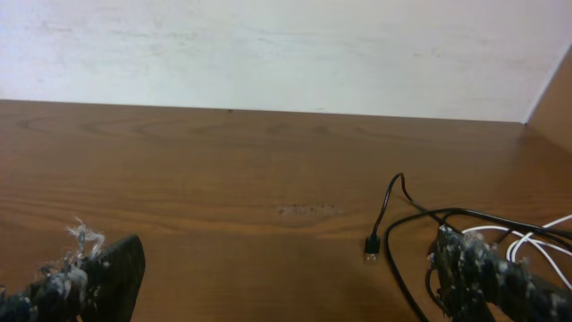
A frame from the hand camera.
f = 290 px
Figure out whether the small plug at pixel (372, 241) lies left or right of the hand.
The small plug at pixel (372, 241)? right.
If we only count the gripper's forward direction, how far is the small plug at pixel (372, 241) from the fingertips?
18.3cm in the pointing direction.
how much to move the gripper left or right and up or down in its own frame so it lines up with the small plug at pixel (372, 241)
It's 9.7cm right and 14.3cm down in the gripper's frame.
